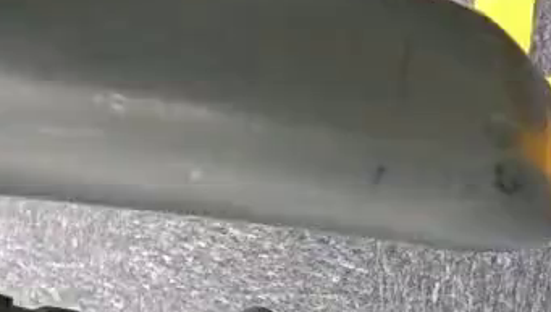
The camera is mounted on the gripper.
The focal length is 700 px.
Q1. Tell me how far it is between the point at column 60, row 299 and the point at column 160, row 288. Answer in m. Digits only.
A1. 0.288

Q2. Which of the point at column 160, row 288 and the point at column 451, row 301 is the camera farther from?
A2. point at column 160, row 288

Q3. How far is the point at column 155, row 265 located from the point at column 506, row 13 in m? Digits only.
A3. 0.602

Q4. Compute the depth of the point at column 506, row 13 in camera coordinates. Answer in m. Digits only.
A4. 0.601

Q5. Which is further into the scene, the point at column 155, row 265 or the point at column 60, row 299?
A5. point at column 60, row 299

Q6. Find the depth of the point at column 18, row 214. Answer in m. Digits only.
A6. 1.262

